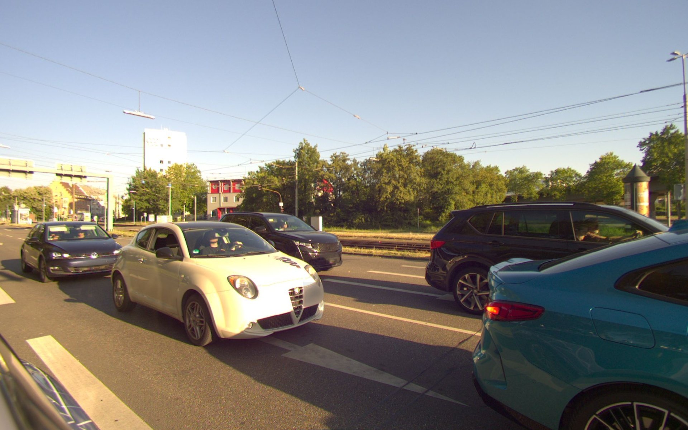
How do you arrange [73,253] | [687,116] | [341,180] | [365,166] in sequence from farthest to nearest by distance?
1. [365,166]
2. [341,180]
3. [687,116]
4. [73,253]

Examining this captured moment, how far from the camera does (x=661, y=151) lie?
2271 inches

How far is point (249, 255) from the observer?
4.69m

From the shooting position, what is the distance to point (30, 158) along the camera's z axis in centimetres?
3230

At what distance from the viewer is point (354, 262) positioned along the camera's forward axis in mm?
12396

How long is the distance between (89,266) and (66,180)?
113 feet

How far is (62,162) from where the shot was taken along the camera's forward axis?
109ft

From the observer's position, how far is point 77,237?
1042cm

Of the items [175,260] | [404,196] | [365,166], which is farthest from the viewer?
[365,166]

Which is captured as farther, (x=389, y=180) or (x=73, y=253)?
(x=389, y=180)

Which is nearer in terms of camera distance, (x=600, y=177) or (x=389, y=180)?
(x=389, y=180)

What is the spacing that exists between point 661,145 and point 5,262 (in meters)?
78.5

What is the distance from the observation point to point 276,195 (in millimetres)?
65864

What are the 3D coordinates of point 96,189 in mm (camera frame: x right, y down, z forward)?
(-33496, -3337, 49542)

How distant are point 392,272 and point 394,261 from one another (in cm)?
299

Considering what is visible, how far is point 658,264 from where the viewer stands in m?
1.83

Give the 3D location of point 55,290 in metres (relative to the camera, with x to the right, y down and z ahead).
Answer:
(-6.08, 1.59, 7.68)

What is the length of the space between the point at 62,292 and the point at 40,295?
1.32 feet

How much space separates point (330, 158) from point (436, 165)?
17.6 m

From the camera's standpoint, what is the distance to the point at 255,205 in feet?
225

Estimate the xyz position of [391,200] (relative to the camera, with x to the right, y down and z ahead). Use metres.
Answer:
(6.85, -1.64, 46.80)

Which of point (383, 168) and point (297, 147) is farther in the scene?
point (297, 147)

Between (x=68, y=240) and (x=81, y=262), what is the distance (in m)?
1.26
